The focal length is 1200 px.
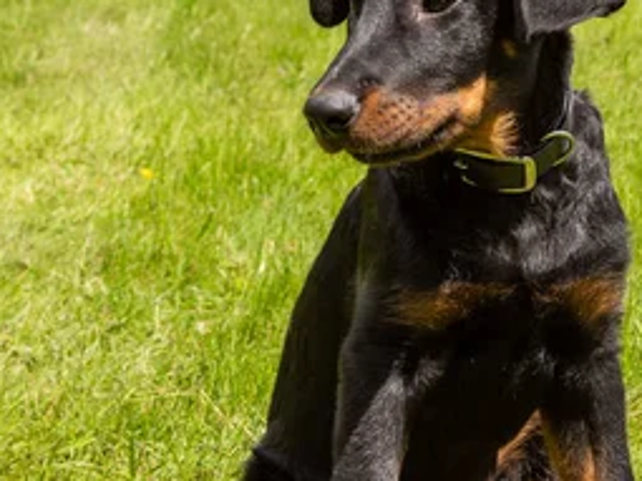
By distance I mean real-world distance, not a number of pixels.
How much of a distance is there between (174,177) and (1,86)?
1.86 metres

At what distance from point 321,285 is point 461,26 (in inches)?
26.1

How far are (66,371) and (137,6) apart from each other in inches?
206

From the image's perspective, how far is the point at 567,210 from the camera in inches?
87.0

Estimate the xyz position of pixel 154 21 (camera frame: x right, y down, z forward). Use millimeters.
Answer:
(-998, -1328, 7480)

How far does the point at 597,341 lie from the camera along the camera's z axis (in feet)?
7.23

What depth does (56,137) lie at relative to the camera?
5.10 metres

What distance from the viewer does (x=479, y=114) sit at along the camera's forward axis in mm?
2215

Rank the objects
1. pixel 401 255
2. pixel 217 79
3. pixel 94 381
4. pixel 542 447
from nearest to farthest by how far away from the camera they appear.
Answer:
pixel 401 255 < pixel 542 447 < pixel 94 381 < pixel 217 79

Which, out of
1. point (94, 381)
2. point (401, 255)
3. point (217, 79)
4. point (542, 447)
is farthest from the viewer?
point (217, 79)

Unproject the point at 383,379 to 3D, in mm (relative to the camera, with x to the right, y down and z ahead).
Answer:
(114, 250, 2157)

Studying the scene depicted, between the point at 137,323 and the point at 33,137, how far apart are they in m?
1.81

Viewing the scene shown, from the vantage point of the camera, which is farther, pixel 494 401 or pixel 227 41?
pixel 227 41

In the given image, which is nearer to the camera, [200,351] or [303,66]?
[200,351]

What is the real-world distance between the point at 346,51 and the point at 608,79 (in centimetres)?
369

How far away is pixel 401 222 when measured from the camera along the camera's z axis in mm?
2212

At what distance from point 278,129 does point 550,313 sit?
300cm

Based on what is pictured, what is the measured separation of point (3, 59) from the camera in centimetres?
643

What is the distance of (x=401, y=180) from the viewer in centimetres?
226

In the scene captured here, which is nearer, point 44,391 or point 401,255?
point 401,255

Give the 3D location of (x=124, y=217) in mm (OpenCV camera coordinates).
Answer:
(-668, -76, 4217)

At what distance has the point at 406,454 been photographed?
245 cm

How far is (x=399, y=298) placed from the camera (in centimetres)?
214
